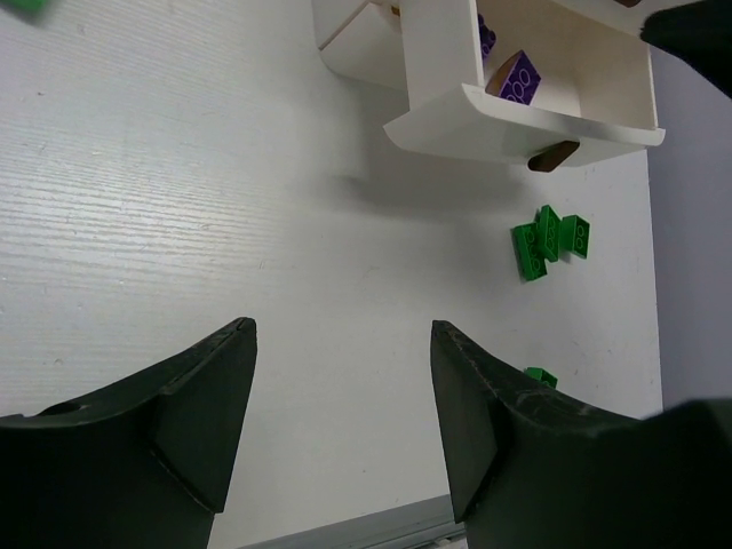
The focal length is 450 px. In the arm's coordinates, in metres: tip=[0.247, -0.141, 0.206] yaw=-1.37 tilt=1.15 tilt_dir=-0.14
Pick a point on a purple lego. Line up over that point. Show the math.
Purple lego: pixel (515, 82)
Where the gripper would land: (184, 338)
Offset right in the picture ≈ 0.210 m
Offset up in the picture ≈ 0.202 m
Picture right, in the arm's axes = (cos(yaw), sin(yaw)) = (cos(-1.37), sin(-1.37)) = (0.199, -0.980)
Picture up, in the arm's axes = (-sin(yaw), cos(yaw)) = (0.980, 0.199)
Move = offset right × picture right + offset up × picture up = 0.210 × (0.199, -0.980) + 0.202 × (0.980, 0.199) = (0.240, -0.166) m
Goal = tip + move = (0.247, -0.141) + (0.240, -0.166) = (0.487, -0.307) m
Length of the move = √(0.240² + (-0.166)²) = 0.292 m
Already lined up (within 0.02 m)? 0.292 ≥ 0.02, so no
